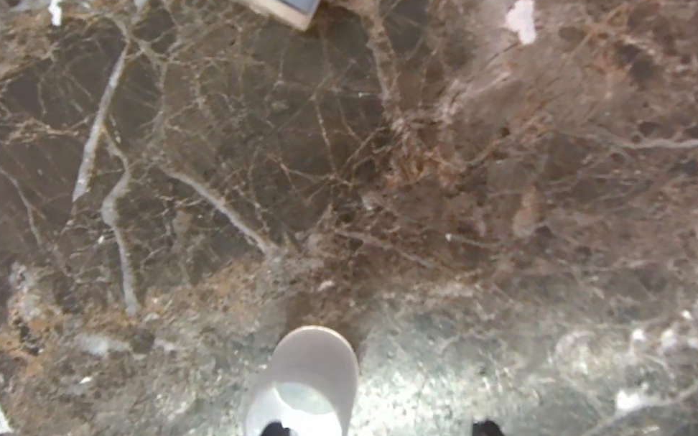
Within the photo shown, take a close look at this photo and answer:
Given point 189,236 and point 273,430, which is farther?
point 189,236

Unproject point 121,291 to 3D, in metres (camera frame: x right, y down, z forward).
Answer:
(-0.066, 0.019, 0.149)

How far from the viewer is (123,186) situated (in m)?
0.142

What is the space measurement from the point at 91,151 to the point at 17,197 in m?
0.027

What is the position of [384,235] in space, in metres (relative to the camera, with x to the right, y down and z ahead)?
(0.010, 0.004, 0.135)

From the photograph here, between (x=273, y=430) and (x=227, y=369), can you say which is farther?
(x=227, y=369)

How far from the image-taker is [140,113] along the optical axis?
5.38 inches

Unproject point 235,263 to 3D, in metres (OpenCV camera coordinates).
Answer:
(-0.031, 0.011, 0.143)

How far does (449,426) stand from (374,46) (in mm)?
100

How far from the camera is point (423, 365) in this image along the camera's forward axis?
14.1cm

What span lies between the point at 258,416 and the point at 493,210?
0.247 ft

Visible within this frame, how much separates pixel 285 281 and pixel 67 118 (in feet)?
0.248

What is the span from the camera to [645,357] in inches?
5.22

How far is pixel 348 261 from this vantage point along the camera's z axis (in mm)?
138

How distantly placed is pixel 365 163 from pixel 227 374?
0.230 ft

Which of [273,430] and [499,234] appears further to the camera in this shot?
[499,234]

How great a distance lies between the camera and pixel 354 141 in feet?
0.427

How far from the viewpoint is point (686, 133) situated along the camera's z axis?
0.388 ft

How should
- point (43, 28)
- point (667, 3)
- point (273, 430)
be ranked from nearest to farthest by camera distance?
1. point (273, 430)
2. point (667, 3)
3. point (43, 28)

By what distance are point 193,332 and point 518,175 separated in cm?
10.1

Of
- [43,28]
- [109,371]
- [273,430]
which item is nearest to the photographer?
[273,430]

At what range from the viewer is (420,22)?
121 millimetres

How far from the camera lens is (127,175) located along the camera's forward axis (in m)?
0.141
